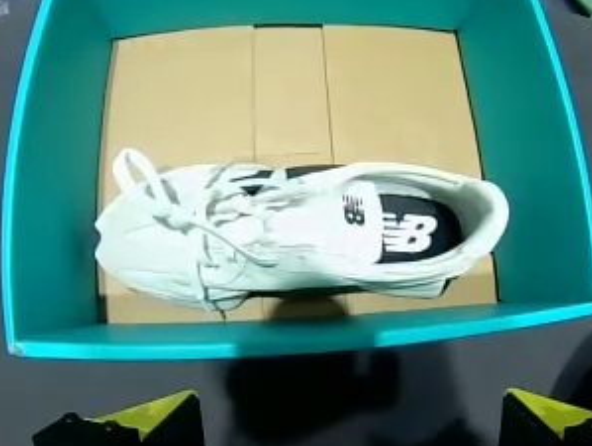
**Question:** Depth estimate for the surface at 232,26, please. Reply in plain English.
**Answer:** The camera is separated from the surface at 232,26 by 37.9 centimeters.

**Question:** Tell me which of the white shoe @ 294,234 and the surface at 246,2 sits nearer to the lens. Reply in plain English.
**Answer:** Checking the white shoe @ 294,234 against the surface at 246,2, the one with less depth is the white shoe @ 294,234.

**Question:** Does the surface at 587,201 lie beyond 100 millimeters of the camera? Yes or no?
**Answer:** Yes.

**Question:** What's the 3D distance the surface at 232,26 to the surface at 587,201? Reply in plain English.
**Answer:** Between the surface at 232,26 and the surface at 587,201, the distance is 34.4 centimeters.

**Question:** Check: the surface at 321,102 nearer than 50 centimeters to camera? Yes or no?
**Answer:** Yes.

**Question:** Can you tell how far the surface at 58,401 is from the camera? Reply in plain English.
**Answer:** The estimated depth of the surface at 58,401 from the camera is 31.3 centimeters.

